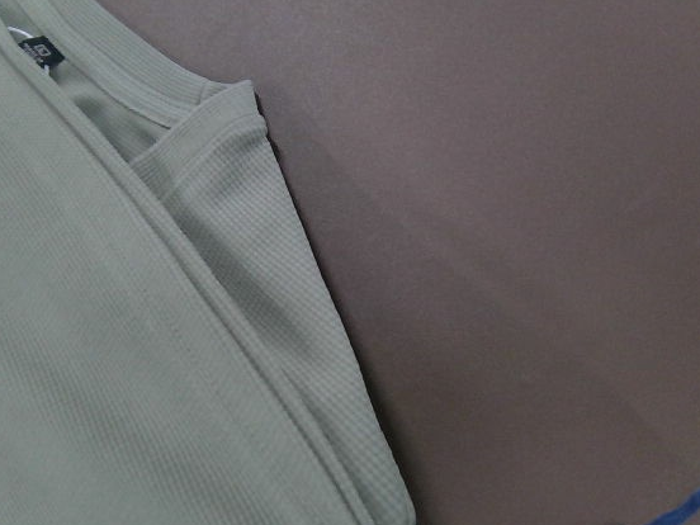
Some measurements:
**Question:** Checking: how far is point (85,438) from my camera right now?
Options: 0.395 meters | 0.202 meters | 0.773 meters
**Answer:** 0.202 meters

**Question:** I need to know which is nearer the camera, point (79,242) or point (289,487).
Options: point (289,487) | point (79,242)
**Answer:** point (289,487)

**Question:** Less than 0.079 meters between the lens and point (131,501)?
Options: No | Yes
**Answer:** No

**Question:** How far away from the viewer does point (386,185) sit?
Options: 0.119 meters | 0.397 meters | 0.218 meters
**Answer:** 0.218 meters

**Question:** What's the camera depth reading for point (302,444)?
Options: 0.353 meters | 0.174 meters
**Answer:** 0.174 meters

**Question:** How far is point (302,378) from me, looking through this camera?
Options: 0.191 meters | 0.415 meters
**Answer:** 0.191 meters

**Question:** What distance is there between point (302,444) and point (79,242)?
Options: 0.158 meters | 0.111 meters
**Answer:** 0.111 meters

